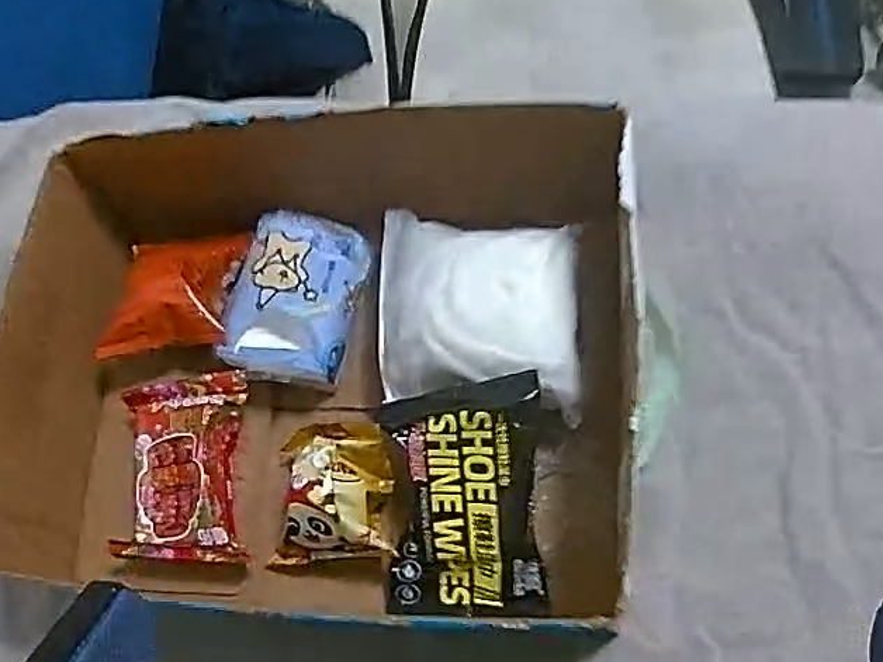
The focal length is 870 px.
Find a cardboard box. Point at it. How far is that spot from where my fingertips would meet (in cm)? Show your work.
Where the fingertips would meet: at (515, 583), depth: about 12.9 cm
Cardboard box: at (51, 456), depth: about 45.2 cm
Forward = object depth - fingertip depth = 45.2 - 12.9 = 32.3 cm
Right of the fingertips: about -26.6 cm
Down from the fingertips: about 2.9 cm
Total distance = sqrt(forward^2 + right^2 + down^2) = sqrt(32.3^2 + (-26.6)^2 + 2.9^2) = 41.9 cm
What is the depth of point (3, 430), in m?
0.412
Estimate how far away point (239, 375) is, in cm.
46.6
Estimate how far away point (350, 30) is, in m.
0.989
